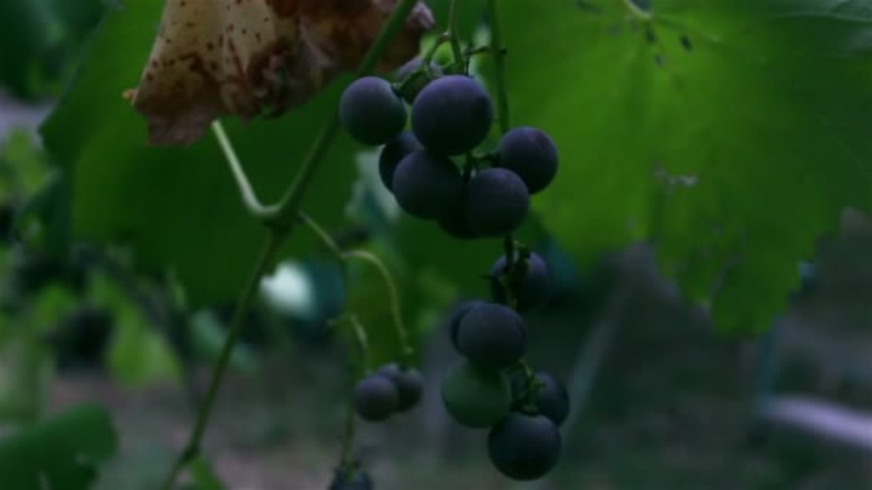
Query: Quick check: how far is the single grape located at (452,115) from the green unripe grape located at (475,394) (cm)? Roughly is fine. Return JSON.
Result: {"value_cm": 5}
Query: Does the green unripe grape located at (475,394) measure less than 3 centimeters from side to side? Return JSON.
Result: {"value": true}
